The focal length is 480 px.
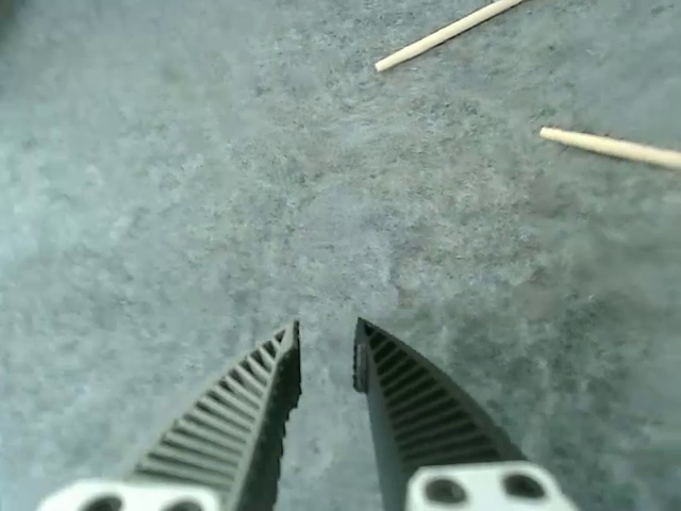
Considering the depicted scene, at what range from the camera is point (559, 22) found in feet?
0.764

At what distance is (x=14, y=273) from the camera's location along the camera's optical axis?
0.782ft

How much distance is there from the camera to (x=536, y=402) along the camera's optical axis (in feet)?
0.518

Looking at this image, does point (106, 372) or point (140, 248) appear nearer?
point (106, 372)

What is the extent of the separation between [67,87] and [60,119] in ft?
0.087

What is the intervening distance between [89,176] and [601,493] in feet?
0.866

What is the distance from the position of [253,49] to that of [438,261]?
6.71 inches

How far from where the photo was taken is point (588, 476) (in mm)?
145

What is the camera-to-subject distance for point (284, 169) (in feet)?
0.743

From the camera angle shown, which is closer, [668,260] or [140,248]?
[668,260]

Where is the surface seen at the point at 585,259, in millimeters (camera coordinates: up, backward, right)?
(-1, -175, 90)

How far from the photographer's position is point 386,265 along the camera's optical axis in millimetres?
193

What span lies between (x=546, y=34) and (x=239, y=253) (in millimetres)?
179

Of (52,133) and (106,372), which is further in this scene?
(52,133)

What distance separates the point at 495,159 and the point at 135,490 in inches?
7.08

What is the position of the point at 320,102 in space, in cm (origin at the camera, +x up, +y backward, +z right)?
(7.7, -24.3, -0.9)

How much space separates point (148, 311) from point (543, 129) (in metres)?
0.187

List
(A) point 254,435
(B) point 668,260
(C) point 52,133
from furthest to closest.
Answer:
(C) point 52,133 → (B) point 668,260 → (A) point 254,435

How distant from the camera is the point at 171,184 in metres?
0.239

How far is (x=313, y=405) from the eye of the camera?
17.6 cm

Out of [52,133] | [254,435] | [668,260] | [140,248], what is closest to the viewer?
[254,435]

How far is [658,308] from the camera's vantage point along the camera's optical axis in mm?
162

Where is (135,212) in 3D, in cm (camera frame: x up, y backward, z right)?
(2.2, -23.6, -10.0)
